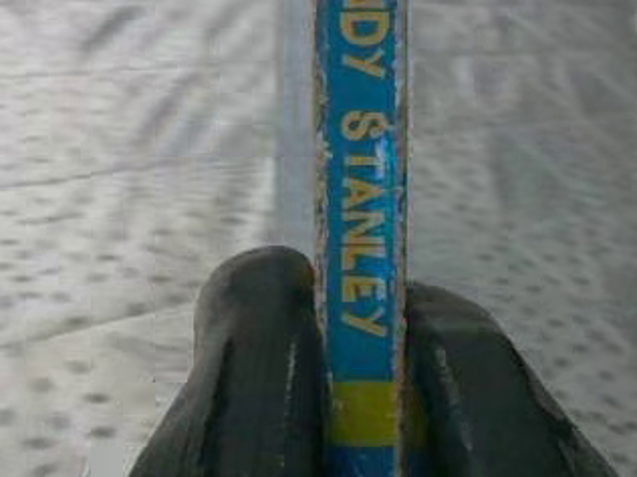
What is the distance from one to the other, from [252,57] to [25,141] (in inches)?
8.25

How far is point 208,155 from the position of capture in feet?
1.62

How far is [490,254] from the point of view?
501mm

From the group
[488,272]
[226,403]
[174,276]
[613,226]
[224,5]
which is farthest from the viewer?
[224,5]

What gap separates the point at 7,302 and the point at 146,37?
0.28 meters

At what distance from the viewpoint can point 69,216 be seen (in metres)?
0.42

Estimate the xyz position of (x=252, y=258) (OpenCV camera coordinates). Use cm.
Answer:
(-0.7, 0.2, 9.0)

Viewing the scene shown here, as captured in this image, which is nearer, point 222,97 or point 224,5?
point 222,97

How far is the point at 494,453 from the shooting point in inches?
2.44

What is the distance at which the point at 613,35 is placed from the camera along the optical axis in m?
0.88

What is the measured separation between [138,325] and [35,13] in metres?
0.30

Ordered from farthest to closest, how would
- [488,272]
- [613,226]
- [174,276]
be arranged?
[613,226], [488,272], [174,276]

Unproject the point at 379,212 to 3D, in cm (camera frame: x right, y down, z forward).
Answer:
(0.5, -0.2, 7.2)

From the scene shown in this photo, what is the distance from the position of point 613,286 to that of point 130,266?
300mm

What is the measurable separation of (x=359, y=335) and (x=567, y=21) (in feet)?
2.87

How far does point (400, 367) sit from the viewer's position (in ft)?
0.23

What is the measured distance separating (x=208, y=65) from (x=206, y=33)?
50 mm

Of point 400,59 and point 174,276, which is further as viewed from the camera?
point 174,276

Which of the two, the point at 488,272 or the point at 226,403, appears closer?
the point at 226,403

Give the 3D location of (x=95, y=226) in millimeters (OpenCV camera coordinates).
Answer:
(-114, -6, 417)

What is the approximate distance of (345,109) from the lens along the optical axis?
73mm

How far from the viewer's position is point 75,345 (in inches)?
13.98

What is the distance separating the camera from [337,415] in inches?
2.76
